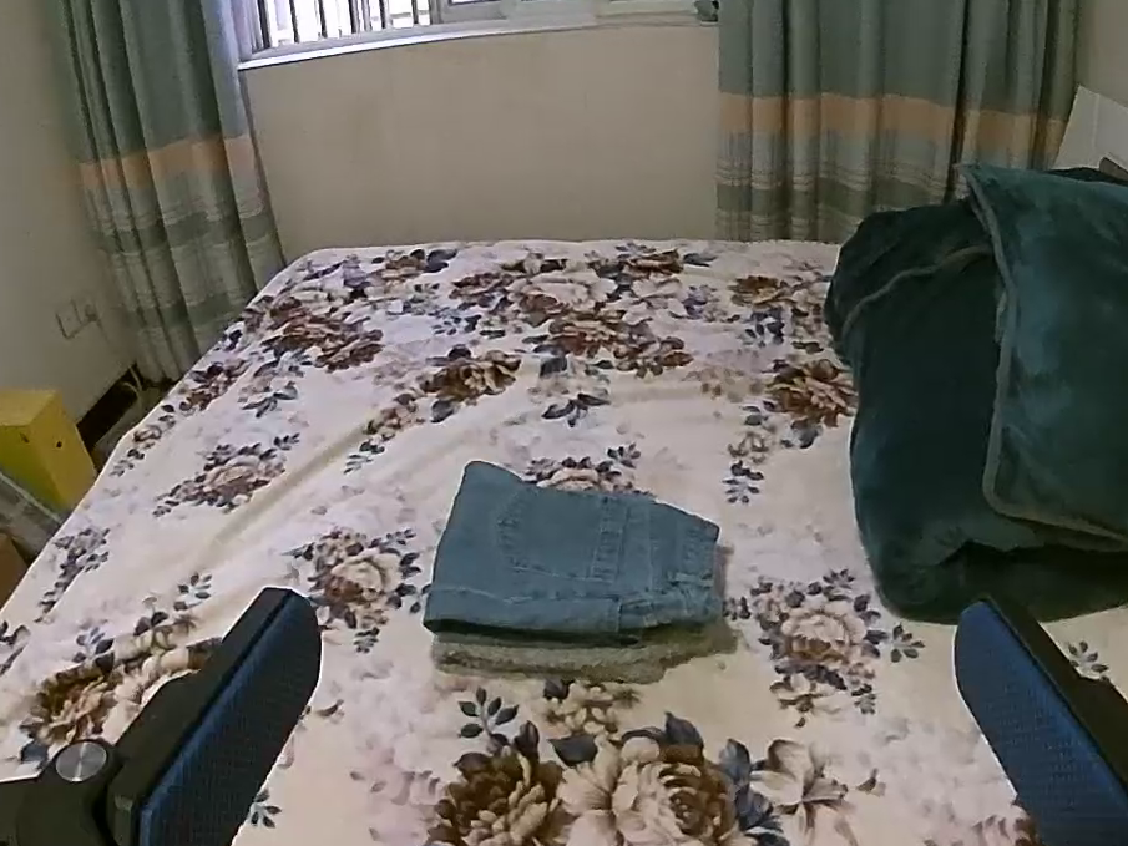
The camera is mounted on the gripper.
The true length of the grey garment seen at (547,566), not its pixel size, is 29.8 centimetres.
As the crow flies, the yellow box seen at (20,431) to the bulky dark green plush blanket seen at (1080,420) is 206.3 centimetres.
Between the yellow box and the grey garment seen at (547,566), the one that lies farther from the camera is the yellow box.
